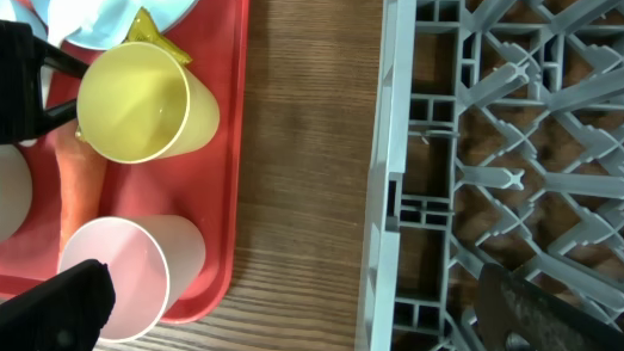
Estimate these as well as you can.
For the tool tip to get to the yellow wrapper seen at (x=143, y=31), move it 11.5 centimetres left, 2.3 centimetres up and 23.3 centimetres forward.
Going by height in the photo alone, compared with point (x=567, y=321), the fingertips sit higher.
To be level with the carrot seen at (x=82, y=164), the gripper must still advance 19.1 centimetres.
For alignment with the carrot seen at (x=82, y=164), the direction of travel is left.
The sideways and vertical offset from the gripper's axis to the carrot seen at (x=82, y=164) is 16.2 centimetres left and 7.1 centimetres down.
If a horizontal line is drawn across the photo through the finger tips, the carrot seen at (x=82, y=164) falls above it.
